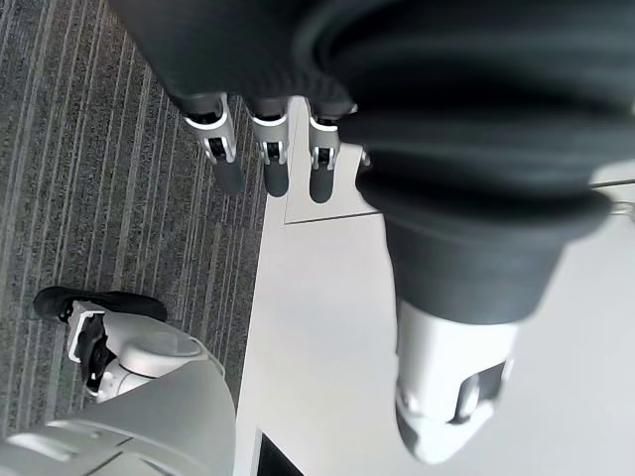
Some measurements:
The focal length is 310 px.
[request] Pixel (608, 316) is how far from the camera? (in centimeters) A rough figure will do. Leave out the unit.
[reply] 22
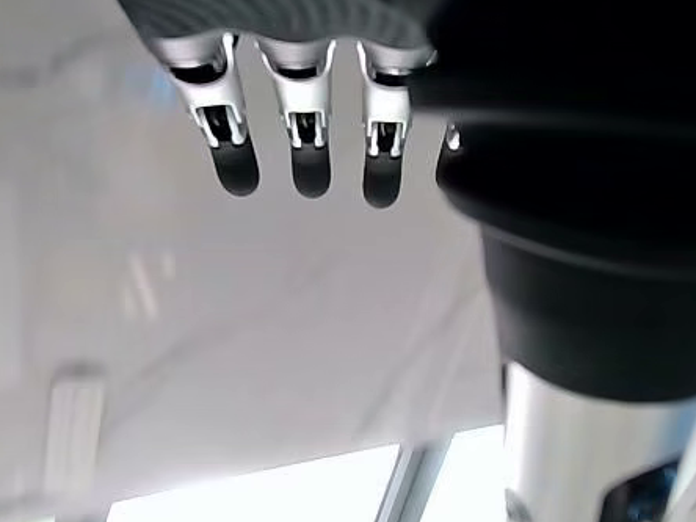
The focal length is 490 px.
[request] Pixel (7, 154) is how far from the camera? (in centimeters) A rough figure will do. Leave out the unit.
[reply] 62
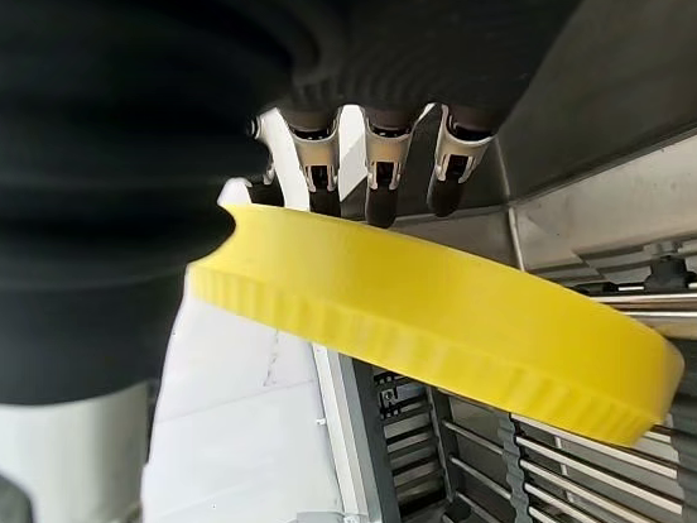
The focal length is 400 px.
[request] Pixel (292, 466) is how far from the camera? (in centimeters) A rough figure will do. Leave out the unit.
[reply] 49
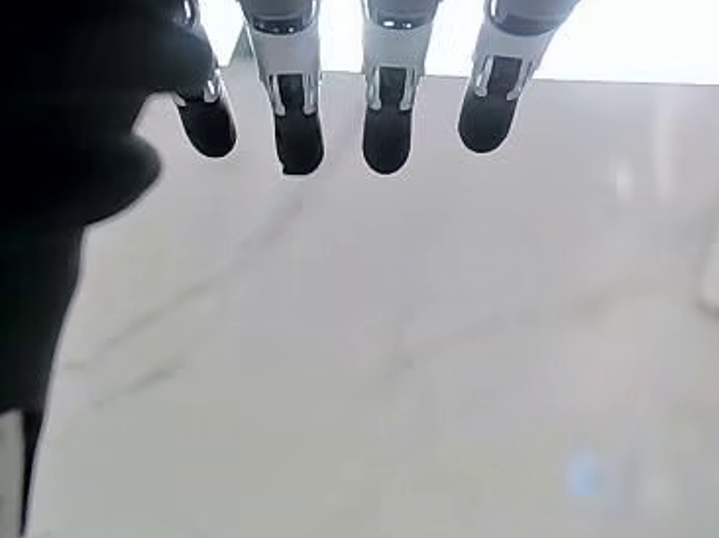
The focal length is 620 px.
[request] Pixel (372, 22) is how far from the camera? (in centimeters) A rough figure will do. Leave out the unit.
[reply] 12
